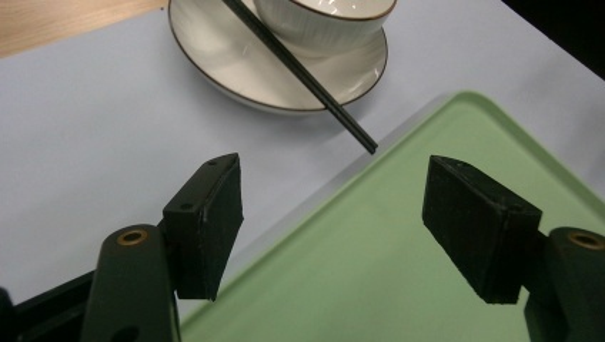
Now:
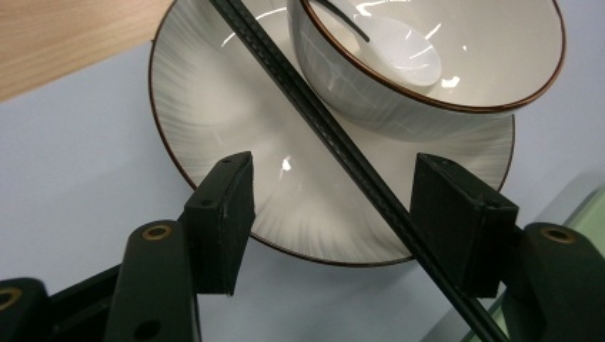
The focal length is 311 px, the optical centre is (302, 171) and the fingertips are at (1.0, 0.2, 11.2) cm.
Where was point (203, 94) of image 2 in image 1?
[197, 37]
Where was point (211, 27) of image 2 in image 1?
out of view
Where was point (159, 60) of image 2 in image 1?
[173, 15]
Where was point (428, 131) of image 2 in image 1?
[336, 42]
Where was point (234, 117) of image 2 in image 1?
[217, 49]
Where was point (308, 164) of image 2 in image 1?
[266, 78]
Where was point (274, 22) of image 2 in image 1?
out of view
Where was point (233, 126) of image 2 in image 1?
[216, 54]
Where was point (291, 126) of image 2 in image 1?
[254, 53]
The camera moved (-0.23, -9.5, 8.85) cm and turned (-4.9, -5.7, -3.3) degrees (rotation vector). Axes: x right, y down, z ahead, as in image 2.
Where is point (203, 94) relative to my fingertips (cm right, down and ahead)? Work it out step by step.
In image 1: (197, 37)
Lens distortion: small
Corrected for the turn = (197, 37) rotated by (4.9, 5.7, 3.3) degrees = (235, 3)
Disparity in y = 3 − 94 = -91 px
Pixels from centre = 3 − 171 = -168 px
Depth = (focal length × move down − pixels from centre × move ahead) / disparity = (311 × (-9.5) − (-168) × 8.85) / (-91) = (-2954.5 − (-1486.8)) / (-91) = -1467.7 / (-91) = 16.1 cm
Right of the camera = (x − centre x) × depth / focal length = (203 − 302) × 16.1 / 311 = -5.1 cm
Down from the camera = (y − centre y) × depth / focal length = (94 − 171) × 16.1 / 311 = -4.0 cm
From the fingertips = (right, down, depth) − fingertips = (-5.1, -4.0, 16.1) − (1.0, 0.2, 11.2) = (-6.1, -4.2, 4.9) cm
If I closed now, would that point be between the fingertips? no
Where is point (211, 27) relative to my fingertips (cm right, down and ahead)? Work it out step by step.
In image 1: out of view, so can't triangulate
Estimated depth ≈ 16.4 cm
Right of the camera = (x − centre x) × depth / focal length = (211 − 302) × 16.4 / 311 = -4.8 cm
Down from the camera = (y − centre y) × depth / focal length = (27 − 171) × 16.4 / 311 = -7.6 cm
From the fingertips = (right, down, depth) − fingertips = (-4.8, -7.6, 16.4) − (1.0, 0.2, 11.2) = (-5.8, -7.8, 5.2) cm
If I closed now, would that point be between the fingertips? no
